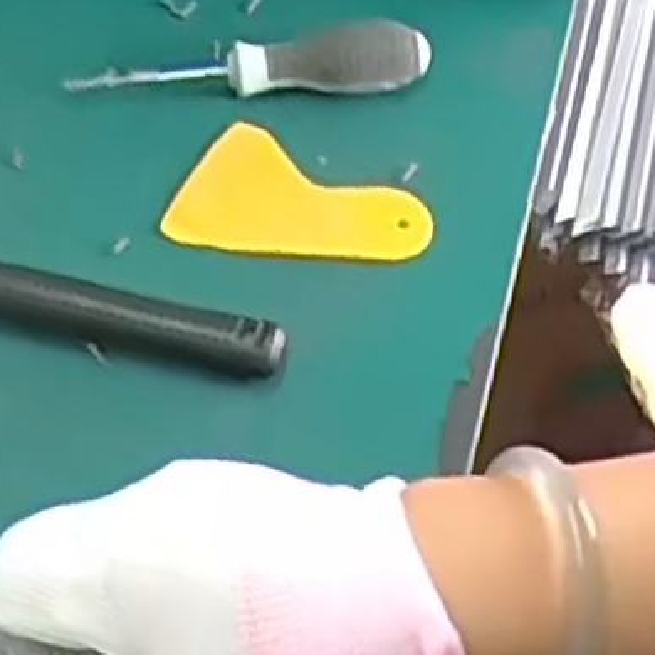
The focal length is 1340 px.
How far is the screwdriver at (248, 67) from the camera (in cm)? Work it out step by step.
Opposite edges: (66, 90), (430, 43)
True size across the view ≈ 16.2 cm
Apparent size = √((430 - 66)² + (90 - 43)²) = 367 px
Distance = focal length · true size / apparent size = 1340 · 16.2 / 367 = 59.1 cm
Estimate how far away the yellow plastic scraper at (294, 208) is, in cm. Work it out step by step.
Opposite edges: (173, 194), (434, 234)
True size across the view ≈ 11.0 cm
Apparent size = √((434 - 173)² + (234 - 194)²) = 264 px
Distance = focal length · true size / apparent size = 1340 · 11.0 / 264 = 55.8 cm
